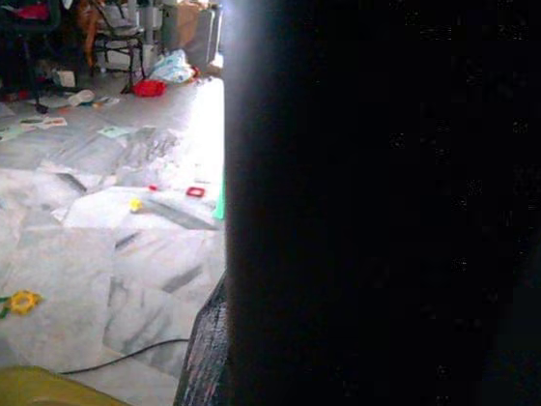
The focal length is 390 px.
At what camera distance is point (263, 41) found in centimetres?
5.2

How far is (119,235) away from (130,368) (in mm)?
538

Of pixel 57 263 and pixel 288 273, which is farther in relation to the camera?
pixel 57 263

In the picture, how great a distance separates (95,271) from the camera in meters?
1.195

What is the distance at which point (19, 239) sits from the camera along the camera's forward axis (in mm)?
1276

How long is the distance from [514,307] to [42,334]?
1.150 metres

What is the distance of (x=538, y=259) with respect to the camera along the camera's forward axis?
0.061 m

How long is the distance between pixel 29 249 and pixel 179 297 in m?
0.518

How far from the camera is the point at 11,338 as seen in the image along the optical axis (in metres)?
0.965

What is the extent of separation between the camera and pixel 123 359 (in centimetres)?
95.8

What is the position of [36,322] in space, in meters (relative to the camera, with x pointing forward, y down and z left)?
(1.016, 0.310, 0.608)

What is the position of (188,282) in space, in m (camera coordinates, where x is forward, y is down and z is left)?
(1.203, 0.244, 0.249)

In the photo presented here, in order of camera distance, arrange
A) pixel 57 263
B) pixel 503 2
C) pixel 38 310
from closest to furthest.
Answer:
pixel 503 2 → pixel 38 310 → pixel 57 263

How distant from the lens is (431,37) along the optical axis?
2.03 inches

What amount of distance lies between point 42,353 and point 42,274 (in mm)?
293

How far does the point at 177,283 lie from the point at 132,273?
0.472 ft

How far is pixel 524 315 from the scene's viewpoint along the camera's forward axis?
0.214ft

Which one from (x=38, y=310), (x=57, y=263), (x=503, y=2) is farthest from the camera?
(x=57, y=263)

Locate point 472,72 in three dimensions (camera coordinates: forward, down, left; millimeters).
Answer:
(52, -17, -27)

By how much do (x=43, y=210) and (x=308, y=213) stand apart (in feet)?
5.247

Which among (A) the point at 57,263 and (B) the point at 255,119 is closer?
(B) the point at 255,119

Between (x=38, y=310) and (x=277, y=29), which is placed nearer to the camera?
(x=277, y=29)

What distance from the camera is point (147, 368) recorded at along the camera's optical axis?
0.944m
